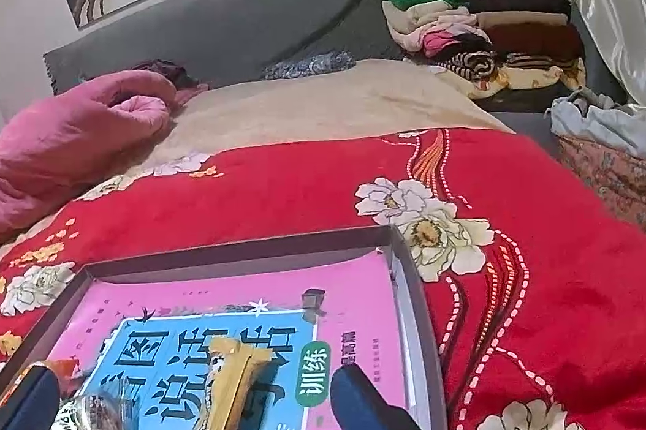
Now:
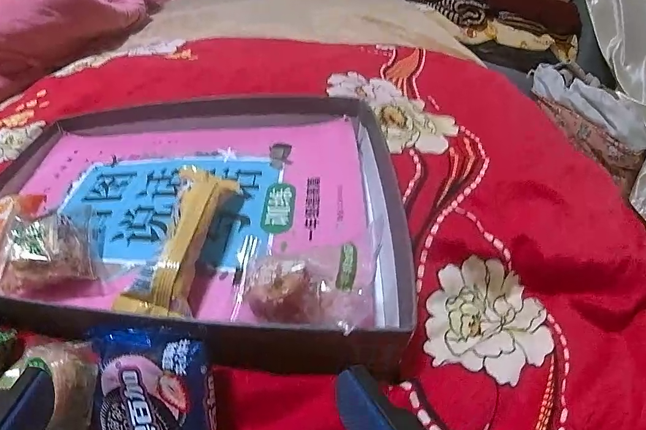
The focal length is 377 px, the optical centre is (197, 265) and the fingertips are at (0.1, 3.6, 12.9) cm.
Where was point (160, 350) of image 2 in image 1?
out of view
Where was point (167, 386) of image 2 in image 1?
out of view
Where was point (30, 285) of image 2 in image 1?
out of view
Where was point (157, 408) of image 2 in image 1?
out of view
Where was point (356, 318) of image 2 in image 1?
out of view
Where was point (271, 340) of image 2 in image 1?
out of view
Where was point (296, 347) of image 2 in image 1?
out of view
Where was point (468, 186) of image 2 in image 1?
[509, 315]
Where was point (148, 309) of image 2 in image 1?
out of view
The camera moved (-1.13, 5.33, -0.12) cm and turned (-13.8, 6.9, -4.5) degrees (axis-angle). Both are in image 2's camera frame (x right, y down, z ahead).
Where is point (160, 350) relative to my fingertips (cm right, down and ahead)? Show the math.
Match in image 1: out of view, so can't triangulate
Depth ≈ 14.2 cm
Right of the camera = (x - centre x) · depth / focal length = (160 - 197) · 14.2 / 377 = -1.4 cm
Down from the camera = (y - centre y) · depth / focal length = (350 - 265) · 14.2 / 377 = 3.2 cm
Offset = (right, down, depth) - fingertips = (-1.4, 3.2, 14.2) - (0.1, 3.6, 12.9) = (-1.5, -0.4, 1.3) cm
Between the fingers? maybe
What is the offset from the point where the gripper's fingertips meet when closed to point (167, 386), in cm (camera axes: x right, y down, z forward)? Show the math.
Match in image 1: out of view, so can't triangulate
Depth ≈ 13.7 cm
Right of the camera ≈ -1.1 cm
Down from the camera ≈ 4.6 cm
Offset = (right, down, depth) - fingertips = (-1.1, 4.6, 13.7) - (0.1, 3.6, 12.9) = (-1.2, 1.0, 0.8) cm
Between the fingers? maybe
